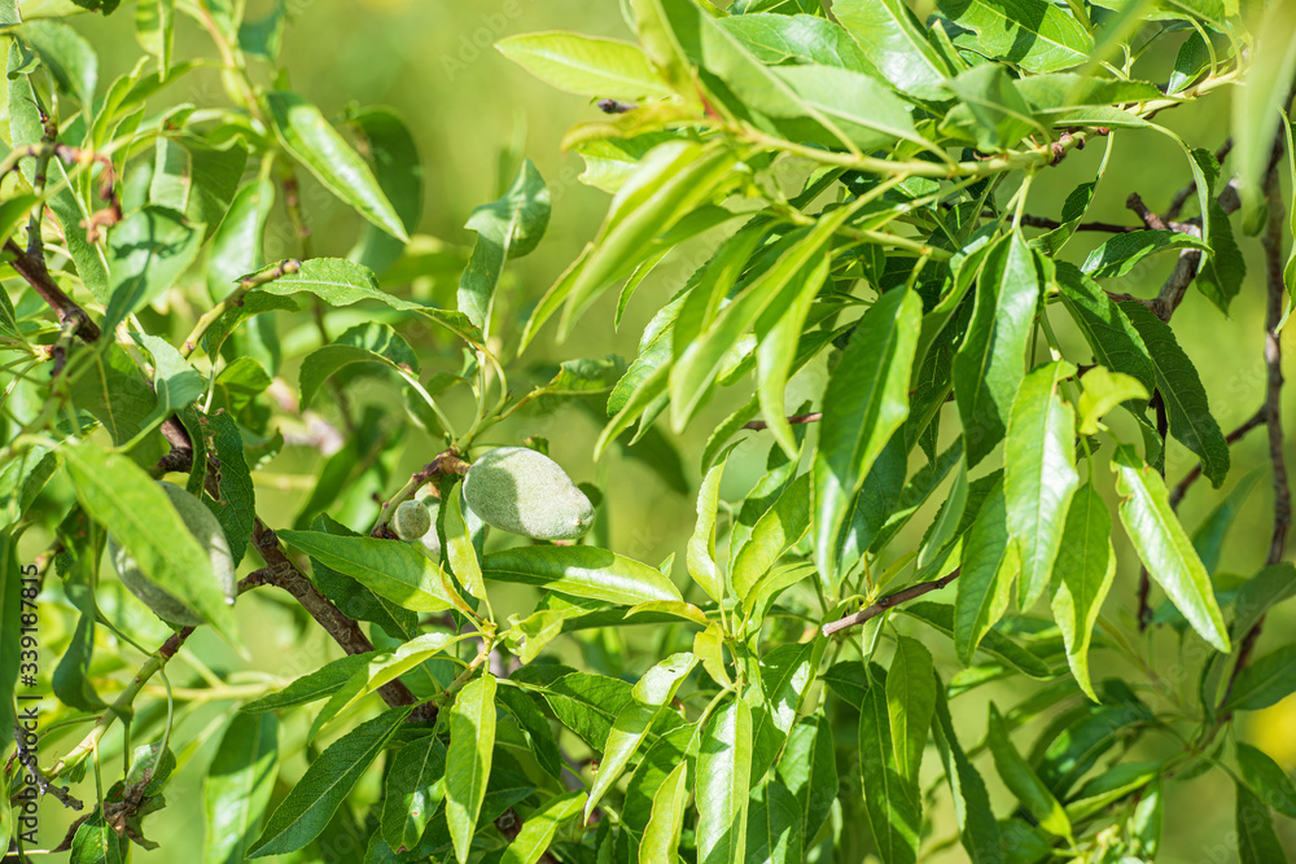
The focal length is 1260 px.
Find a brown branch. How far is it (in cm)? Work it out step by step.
Position in the image: (320, 608)
Edge pixels: (253, 523), (408, 704)
Size in pixels = √((408 − 253)² + (704 − 523)²) = 238 px
Actual size ≈ 6.7 cm
Depth = focal length × actual size / size in pixels = 1260 × 6.7 / 238 = 35.5 cm
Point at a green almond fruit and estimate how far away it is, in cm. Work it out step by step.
Position in the image: (204, 539)
Edge pixels: (149, 608), (210, 511)
Size in pixels = √((210 − 149)² + (608 − 511)²) = 115 px
Actual size ≈ 2.7 cm
Depth = focal length × actual size / size in pixels = 1260 × 2.7 / 115 = 29.6 cm
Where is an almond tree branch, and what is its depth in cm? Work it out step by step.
Position in the image: (888, 602)
Edge pixels: (823, 632), (962, 570)
Size in pixels = √((962 − 823)² + (632 − 570)²) = 152 px
Actual size ≈ 3.9 cm
Depth = focal length × actual size / size in pixels = 1260 × 3.9 / 152 = 32.3 cm
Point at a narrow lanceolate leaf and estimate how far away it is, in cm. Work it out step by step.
Position in the image: (863, 411)
Edge pixels: (824, 577), (902, 289)
Size in pixels = √((902 − 824)² + (577 − 289)²) = 298 px
Actual size ≈ 6.3 cm
Depth = focal length × actual size / size in pixels = 1260 × 6.3 / 298 = 26.6 cm
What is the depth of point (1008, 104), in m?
0.268
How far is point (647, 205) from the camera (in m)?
0.241
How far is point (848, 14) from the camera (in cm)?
31.0
